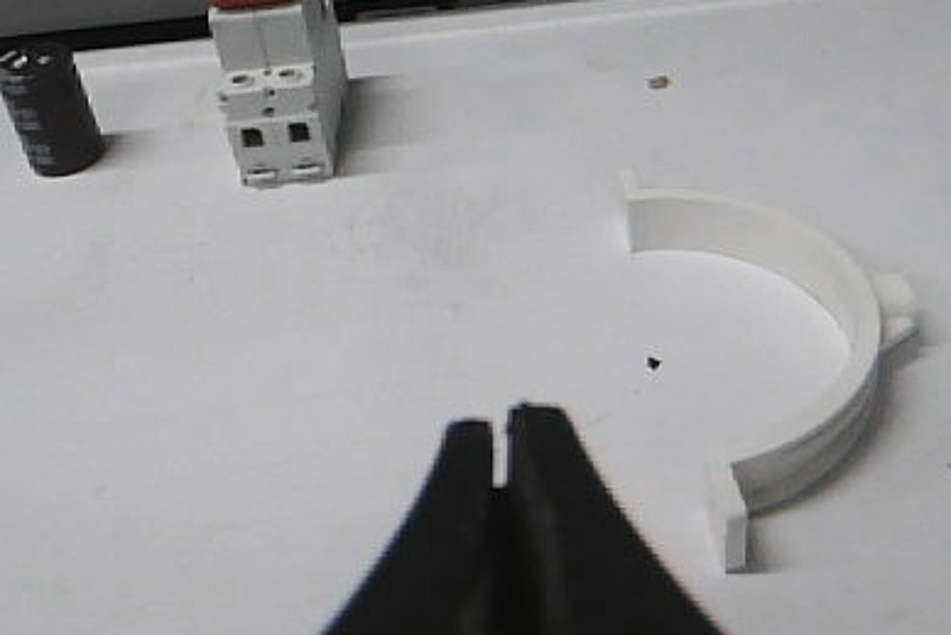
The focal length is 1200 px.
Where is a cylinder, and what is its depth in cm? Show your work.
Location: (35, 77)
Endpoints: (24, 44), (75, 169)
Apparent size = √((75 − 24)² + (169 − 44)²) = 135 px
True size ≈ 5.3 cm
Depth = focal length × true size ÷ apparent size = 1200 × 5.3 ÷ 135 = 47.1 cm
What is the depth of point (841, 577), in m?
0.290
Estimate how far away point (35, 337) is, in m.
0.402
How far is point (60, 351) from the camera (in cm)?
39.5
